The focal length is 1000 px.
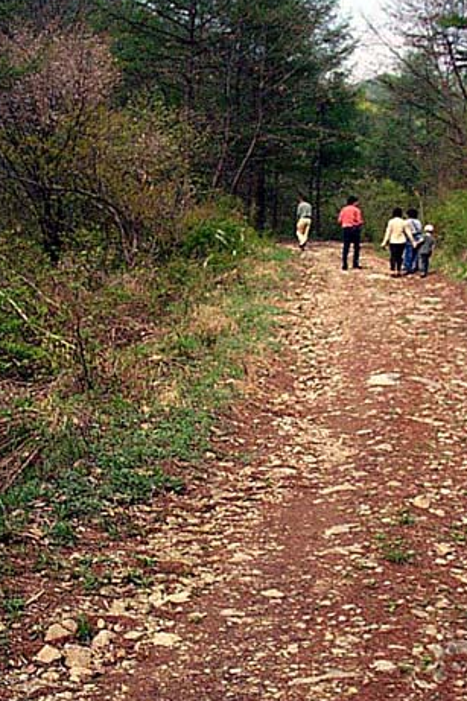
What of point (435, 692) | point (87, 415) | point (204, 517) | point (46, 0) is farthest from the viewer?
point (46, 0)

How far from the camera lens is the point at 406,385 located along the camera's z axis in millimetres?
10170

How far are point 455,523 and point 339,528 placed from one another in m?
0.76

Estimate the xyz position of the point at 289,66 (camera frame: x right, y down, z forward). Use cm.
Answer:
(180, -910, 3207)

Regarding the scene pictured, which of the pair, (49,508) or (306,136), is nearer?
(49,508)

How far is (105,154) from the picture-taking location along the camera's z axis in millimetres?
15847

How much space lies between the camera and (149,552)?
244 inches

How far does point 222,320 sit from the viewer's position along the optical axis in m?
12.6

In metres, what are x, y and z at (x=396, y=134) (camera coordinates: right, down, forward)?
(7.32, -9.72, 44.96)

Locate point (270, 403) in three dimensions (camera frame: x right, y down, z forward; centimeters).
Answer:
(35, 51, 969)

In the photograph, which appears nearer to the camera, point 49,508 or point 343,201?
point 49,508

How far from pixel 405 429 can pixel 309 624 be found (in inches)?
142

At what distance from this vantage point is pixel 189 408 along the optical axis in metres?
8.90

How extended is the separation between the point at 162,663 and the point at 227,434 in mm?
3783

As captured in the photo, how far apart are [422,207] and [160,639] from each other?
26.6 meters

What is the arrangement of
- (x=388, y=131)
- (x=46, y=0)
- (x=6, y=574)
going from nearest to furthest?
1. (x=6, y=574)
2. (x=46, y=0)
3. (x=388, y=131)

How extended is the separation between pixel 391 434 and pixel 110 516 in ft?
9.50

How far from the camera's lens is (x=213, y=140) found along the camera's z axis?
27.9m

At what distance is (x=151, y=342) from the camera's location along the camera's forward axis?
11.4m

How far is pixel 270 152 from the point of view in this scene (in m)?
33.5

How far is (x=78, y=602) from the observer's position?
18.0 ft

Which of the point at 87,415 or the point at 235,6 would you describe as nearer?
the point at 87,415

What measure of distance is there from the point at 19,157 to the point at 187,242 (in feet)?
12.5
